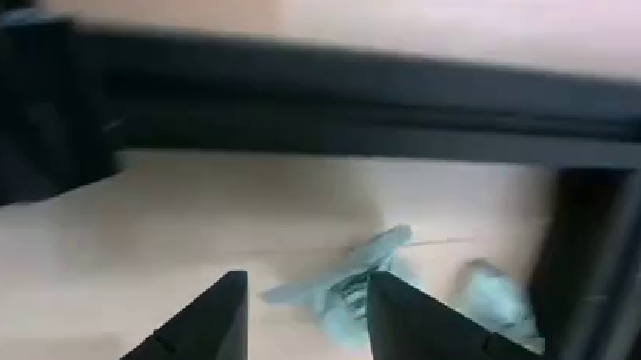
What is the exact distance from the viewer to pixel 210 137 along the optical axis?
0.092m

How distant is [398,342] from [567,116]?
0.067 m

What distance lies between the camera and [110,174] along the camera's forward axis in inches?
3.21

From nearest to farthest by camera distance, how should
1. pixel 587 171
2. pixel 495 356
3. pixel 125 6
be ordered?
pixel 495 356
pixel 125 6
pixel 587 171

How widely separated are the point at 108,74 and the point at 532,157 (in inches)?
3.59

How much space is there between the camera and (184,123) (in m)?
0.089

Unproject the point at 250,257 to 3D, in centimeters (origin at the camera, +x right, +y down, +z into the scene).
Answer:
(-1.8, 1.9, 12.3)

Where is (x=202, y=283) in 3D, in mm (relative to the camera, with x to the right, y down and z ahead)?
(-29, 26, 121)

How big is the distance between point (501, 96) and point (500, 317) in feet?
0.227

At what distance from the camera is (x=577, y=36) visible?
13.7 cm

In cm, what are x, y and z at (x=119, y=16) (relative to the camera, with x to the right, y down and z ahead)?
(-4.0, -3.2, 9.8)

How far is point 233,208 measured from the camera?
0.117m

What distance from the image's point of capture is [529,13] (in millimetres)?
130

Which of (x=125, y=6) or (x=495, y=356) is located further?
(x=125, y=6)

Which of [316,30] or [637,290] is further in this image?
[637,290]

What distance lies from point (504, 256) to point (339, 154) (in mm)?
77

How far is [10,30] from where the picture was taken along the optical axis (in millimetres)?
68

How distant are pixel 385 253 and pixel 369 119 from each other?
0.047m

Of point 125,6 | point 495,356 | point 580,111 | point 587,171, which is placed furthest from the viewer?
point 587,171

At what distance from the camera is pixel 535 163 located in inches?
4.71

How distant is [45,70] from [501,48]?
0.341ft

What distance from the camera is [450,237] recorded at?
0.144 meters

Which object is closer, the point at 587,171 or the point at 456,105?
the point at 456,105
